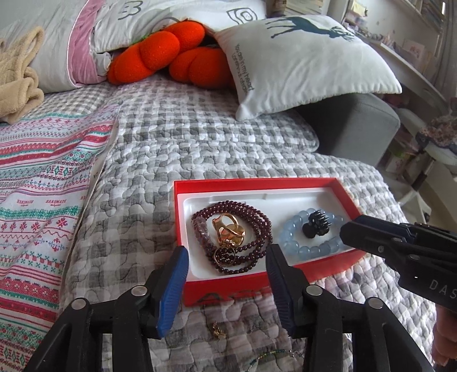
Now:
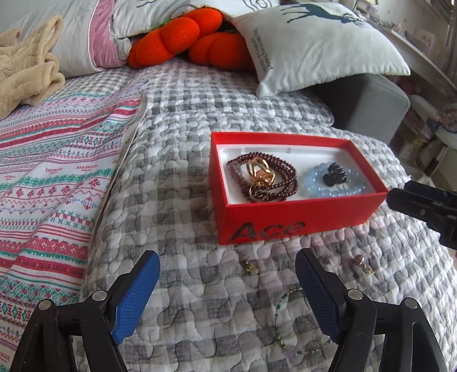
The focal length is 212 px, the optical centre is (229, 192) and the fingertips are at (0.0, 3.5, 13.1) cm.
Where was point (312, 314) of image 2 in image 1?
out of view
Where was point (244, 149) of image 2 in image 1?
[212, 198]
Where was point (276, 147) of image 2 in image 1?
[250, 193]
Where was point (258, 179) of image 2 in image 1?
[225, 242]
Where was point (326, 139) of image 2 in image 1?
[308, 180]
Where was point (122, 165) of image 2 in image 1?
[89, 205]
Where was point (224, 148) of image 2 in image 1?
[189, 198]
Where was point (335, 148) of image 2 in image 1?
[318, 188]
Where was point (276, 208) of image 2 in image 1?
[242, 280]
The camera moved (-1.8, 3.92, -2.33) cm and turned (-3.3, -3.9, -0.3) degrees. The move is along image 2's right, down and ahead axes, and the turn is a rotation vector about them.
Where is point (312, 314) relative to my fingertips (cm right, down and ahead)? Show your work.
Same point in image 1: out of view, so can't triangulate
Depth: about 14.9 cm
Right of the camera: about 7.1 cm
Down from the camera: about 10.4 cm
From the fingertips = (right, down, depth) - fingertips = (7.1, 10.4, 14.9) - (0.0, 3.5, 13.1) = (7.1, 6.9, 1.8) cm
Between the fingers? no
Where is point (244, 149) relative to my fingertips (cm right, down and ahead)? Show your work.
Same point in image 1: (212, 198)
Lens distortion: small
Without the rotation = (212, 198) rotated by (3.3, 3.9, 0.3) degrees = (226, 186)
Shift in y = 186 - 149 = 37 px
Pixels from centre = 186 - 192 = -6 px
Depth = (focal length * move down - pixels from centre * move ahead) / shift = (212 * 3.92 - (-6) * (-2.33)) / 37 = (831.04 - 13.98) / 37 = 817.06 / 37 = 22.1 cm
Right of the camera = (x - centre x) * depth / focal length = (244 - 229) * 22.1 / 212 = 1.6 cm
Down from the camera = (y - centre y) * depth / focal length = (149 - 192) * 22.1 / 212 = -4.5 cm
From the fingertips = (right, down, depth) - fingertips = (1.6, -4.5, 22.1) - (0.0, 3.5, 13.1) = (1.6, -8.0, 9.0) cm
Between the fingers? no
